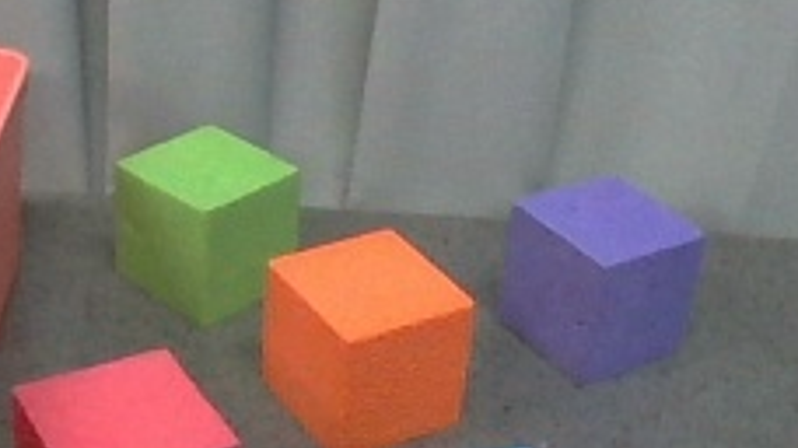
Width across the purple cube, please. 3.3 in
